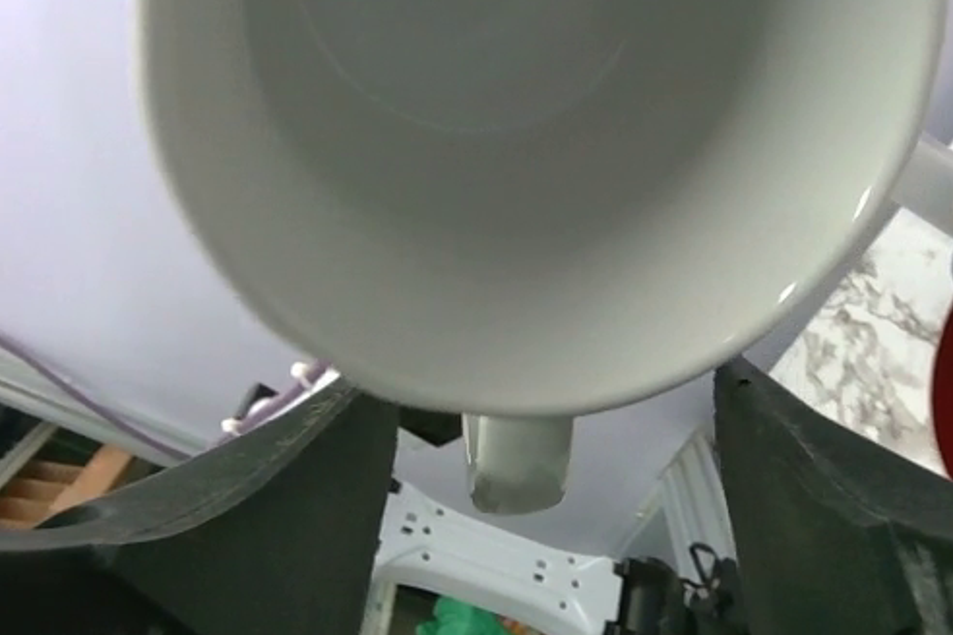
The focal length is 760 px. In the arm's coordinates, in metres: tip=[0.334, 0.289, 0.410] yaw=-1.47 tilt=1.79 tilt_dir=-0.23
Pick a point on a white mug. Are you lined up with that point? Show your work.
White mug: at (531, 91)
Spot straight below the gripper: below the image
Gap right in the image ≈ 0.038 m
Gap up in the image ≈ 0.024 m
Image right, in the arm's axes = (cos(yaw), sin(yaw)) = (cos(-1.47), sin(-1.47)) = (0.101, -0.995)
Image up, in the arm's axes = (-sin(yaw), cos(yaw)) = (0.995, 0.101)
Move = gap right × image right + gap up × image up = 0.038 × (0.101, -0.995) + 0.024 × (0.995, 0.101) = (0.028, -0.035) m
New position = tip + move = (0.334, 0.289) + (0.028, -0.035) = (0.362, 0.254) m
Distance to move = √(0.028² + (-0.035)²) = 0.045 m
Lined up (within 0.02 m)? 0.045 ≥ 0.02, so no
